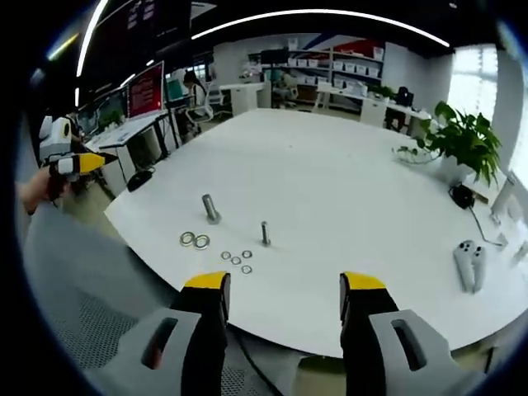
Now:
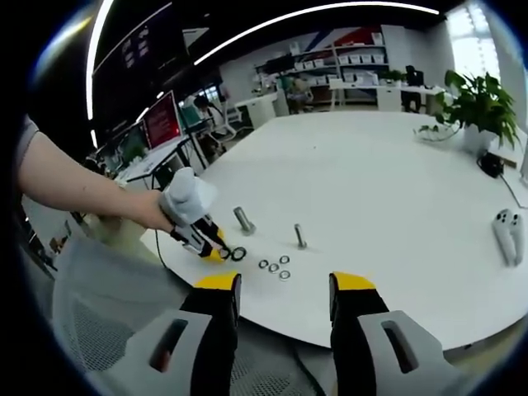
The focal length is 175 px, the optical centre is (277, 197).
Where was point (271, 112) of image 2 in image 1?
[254, 101]
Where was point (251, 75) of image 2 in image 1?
[242, 61]
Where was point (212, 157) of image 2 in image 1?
[185, 136]
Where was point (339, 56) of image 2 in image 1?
[334, 61]
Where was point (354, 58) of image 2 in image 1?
[349, 67]
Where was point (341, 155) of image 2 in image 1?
[316, 158]
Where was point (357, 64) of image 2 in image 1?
[350, 73]
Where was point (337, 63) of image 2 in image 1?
[330, 67]
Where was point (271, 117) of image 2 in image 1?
[252, 106]
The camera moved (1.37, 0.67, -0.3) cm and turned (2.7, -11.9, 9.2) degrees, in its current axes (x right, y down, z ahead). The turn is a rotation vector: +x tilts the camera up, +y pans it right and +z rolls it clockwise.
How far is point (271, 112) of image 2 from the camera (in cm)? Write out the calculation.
Match in image 1: (254, 101)
Lens distortion: too large to triangulate
Depth by eye ≈ 368.5 cm
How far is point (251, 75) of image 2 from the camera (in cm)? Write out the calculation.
Match in image 1: (242, 61)
Lens distortion: too large to triangulate
Depth by eye ≈ 485.4 cm
